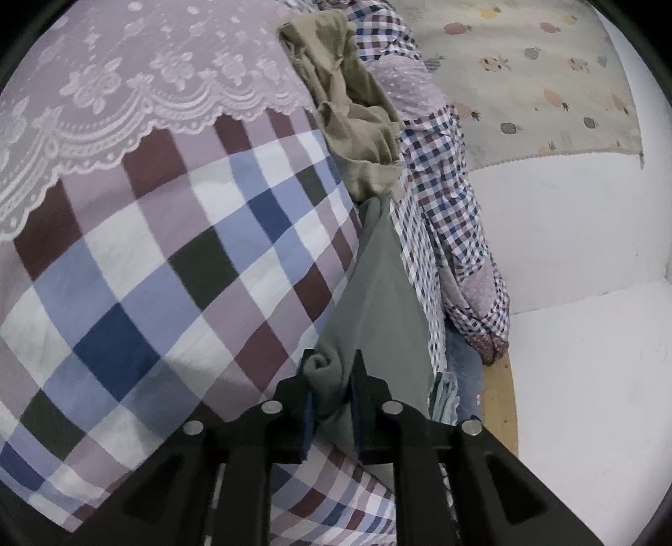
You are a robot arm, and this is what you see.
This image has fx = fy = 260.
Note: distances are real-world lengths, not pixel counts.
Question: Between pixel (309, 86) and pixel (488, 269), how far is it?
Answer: 107.0 cm.

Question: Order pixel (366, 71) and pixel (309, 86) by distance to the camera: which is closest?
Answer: Pixel (309, 86).

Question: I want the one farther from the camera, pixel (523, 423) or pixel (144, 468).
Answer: Pixel (523, 423).

